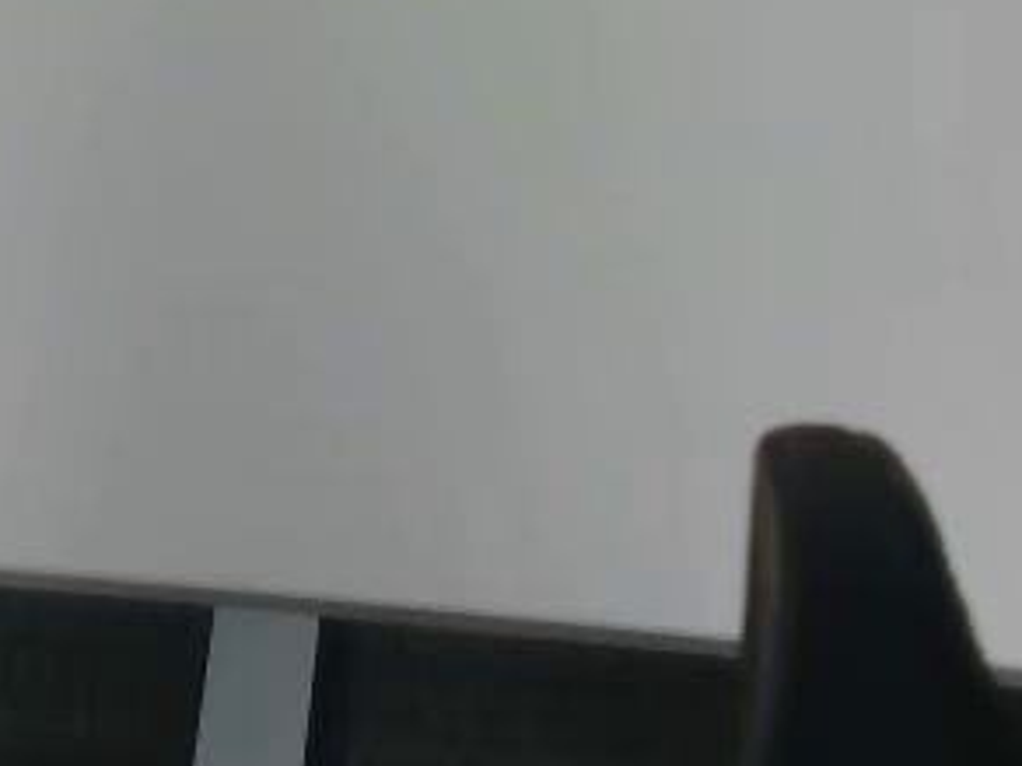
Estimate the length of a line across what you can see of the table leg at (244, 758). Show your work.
True size ~ 6.6 cm
Edge pixels: (196, 753), (301, 765)
Apparent size = sqrt((301 - 196)**2 + (765 - 753)**2) = 106 px
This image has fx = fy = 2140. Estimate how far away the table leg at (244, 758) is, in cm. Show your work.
Depth = focal length * true size / apparent size = 2140 * 6.6 / 106 = 133.2 cm
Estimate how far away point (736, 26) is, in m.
0.538
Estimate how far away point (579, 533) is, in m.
0.484
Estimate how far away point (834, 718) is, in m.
0.092
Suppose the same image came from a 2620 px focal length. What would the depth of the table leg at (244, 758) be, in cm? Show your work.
Depth = focal length * true size / apparent size = 2620 * 6.6 / 106 = 163.1 cm
